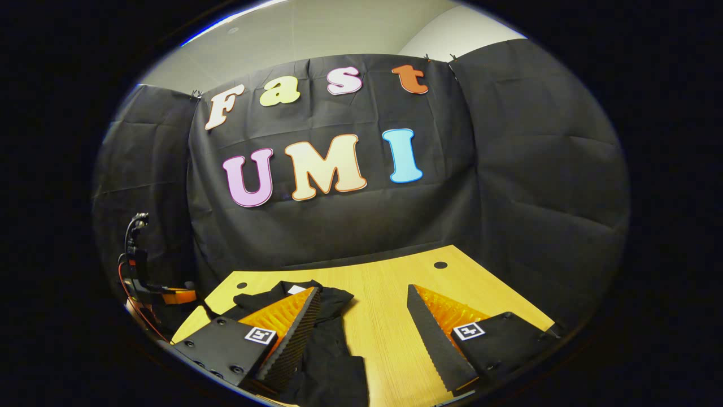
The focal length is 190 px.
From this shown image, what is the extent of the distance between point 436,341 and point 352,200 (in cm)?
78.5

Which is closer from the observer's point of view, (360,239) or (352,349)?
(352,349)

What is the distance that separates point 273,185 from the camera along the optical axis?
2.612 ft

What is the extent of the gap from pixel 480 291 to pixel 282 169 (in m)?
0.952

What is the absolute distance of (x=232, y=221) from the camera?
31.77 inches

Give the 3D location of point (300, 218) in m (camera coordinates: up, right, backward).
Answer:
(0.015, -0.261, -0.832)

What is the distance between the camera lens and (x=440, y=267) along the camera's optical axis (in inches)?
24.41

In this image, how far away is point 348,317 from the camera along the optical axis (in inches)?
17.78

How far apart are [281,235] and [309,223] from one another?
6.41 inches

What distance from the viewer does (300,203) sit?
2.689 feet

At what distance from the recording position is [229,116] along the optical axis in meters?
0.691

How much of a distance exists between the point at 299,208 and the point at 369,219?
0.326m

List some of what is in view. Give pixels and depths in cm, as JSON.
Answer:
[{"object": "garment", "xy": [321, 351], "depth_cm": 32.2}, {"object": "table", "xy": [384, 288], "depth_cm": 56.9}]

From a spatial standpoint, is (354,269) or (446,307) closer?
(446,307)

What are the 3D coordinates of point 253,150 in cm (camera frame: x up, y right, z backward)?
(40.0, -51.6, -75.7)

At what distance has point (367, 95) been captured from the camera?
2.456ft

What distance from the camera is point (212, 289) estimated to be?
0.821 meters

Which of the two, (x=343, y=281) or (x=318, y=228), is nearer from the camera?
(x=343, y=281)
